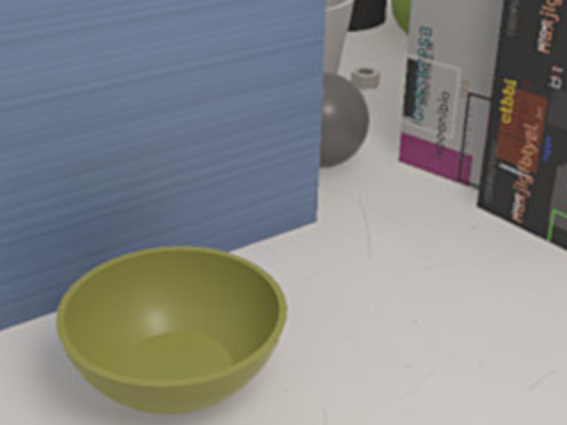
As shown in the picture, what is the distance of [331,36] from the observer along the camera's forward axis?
0.532 m

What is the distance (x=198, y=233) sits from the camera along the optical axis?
1.370ft

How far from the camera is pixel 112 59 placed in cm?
35.1

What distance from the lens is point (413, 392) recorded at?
1.147 ft

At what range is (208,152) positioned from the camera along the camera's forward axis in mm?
400

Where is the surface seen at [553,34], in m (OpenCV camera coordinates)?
(0.127, -0.084, 0.404)

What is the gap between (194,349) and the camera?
36.3 cm

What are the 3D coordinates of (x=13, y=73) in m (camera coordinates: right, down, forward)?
(-0.104, -0.053, 0.329)

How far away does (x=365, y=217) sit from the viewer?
1.530 feet

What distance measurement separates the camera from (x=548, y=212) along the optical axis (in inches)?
17.37

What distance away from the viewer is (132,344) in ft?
1.195
